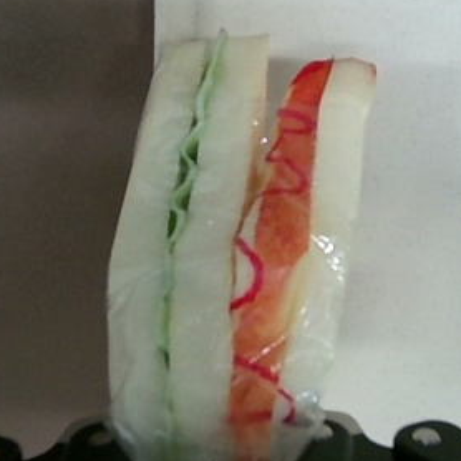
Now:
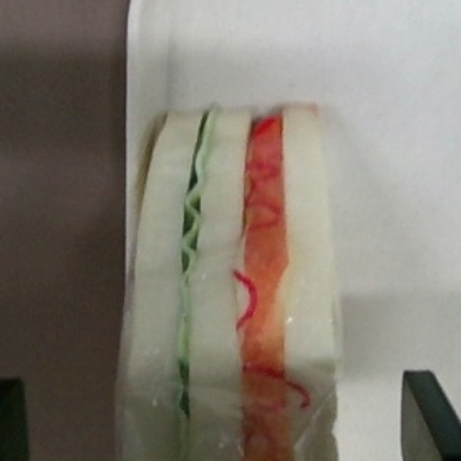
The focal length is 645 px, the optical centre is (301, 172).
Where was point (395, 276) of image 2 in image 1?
[426, 169]
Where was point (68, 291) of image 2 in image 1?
[95, 177]
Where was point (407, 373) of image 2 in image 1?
on the gripper
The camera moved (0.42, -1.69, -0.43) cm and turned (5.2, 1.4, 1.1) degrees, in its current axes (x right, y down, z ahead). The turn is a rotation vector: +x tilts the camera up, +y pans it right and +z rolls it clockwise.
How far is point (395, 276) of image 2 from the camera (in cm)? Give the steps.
In image 1: (426, 169)
Lens distortion: small
With the camera's turn undone = (426, 169) rotated by (-5.2, -1.4, -1.1) degrees = (411, 225)
Parallax in y = 225 - 276 = -51 px
Pixels from centre = 225 - 172 = 53 px
Depth = (focal length * move down - pixels from centre * move ahead) / parallax = (645 * (-1.69) - 53 * (-0.43)) / (-51) = (-1090.05 - (-22.79)) / (-51) = -1067.26 / (-51) = 20.9 cm
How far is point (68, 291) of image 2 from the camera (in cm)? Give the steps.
In image 1: (95, 177)
Lens distortion: small
With the camera's turn undone = (95, 177) rotated by (-5.2, -1.4, -1.1) degrees = (77, 240)
Parallax in y = 240 - 291 = -51 px
Pixels from centre = 240 - 172 = 68 px
Depth = (focal length * move down - pixels from centre * move ahead) / parallax = (645 * (-1.69) - 68 * (-0.43)) / (-51) = (-1090.05 - (-29.24)) / (-51) = -1060.81 / (-51) = 20.8 cm
